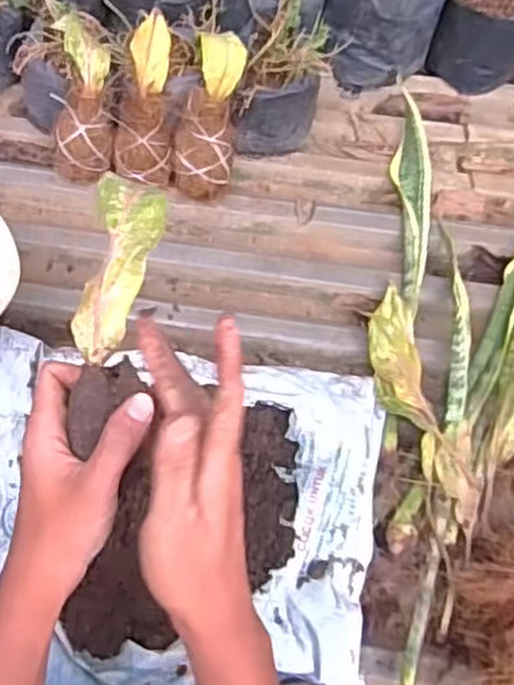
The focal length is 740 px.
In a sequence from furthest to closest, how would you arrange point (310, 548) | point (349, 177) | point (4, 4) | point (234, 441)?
1. point (349, 177)
2. point (4, 4)
3. point (310, 548)
4. point (234, 441)

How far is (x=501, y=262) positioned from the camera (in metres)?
0.95

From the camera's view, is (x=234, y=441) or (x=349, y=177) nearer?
(x=234, y=441)

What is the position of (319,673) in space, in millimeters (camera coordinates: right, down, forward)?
(49, 289, 696)

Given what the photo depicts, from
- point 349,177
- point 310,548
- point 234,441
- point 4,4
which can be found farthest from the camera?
point 349,177

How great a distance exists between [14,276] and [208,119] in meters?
0.32

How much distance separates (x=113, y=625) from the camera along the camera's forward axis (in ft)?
2.17

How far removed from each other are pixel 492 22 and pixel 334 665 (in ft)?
2.52

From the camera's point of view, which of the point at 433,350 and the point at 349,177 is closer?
the point at 433,350

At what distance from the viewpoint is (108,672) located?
643 millimetres

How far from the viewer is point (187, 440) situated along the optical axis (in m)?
0.37

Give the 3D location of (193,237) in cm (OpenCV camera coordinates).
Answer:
(-8.3, -13.2, 92.5)

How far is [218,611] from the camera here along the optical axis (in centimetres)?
39.3

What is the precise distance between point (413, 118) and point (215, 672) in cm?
78.6

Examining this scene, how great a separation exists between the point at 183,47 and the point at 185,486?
2.202 feet

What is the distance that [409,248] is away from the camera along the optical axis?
0.92m

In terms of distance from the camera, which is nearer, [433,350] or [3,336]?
[3,336]

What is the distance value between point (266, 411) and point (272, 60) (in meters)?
0.43

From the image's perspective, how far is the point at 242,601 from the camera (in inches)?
16.12

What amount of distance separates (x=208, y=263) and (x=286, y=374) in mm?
186

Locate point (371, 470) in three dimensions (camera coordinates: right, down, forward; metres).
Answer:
(0.104, 0.121, 0.758)

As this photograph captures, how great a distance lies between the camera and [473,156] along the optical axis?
102.9 cm

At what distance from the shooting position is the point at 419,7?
0.95 metres
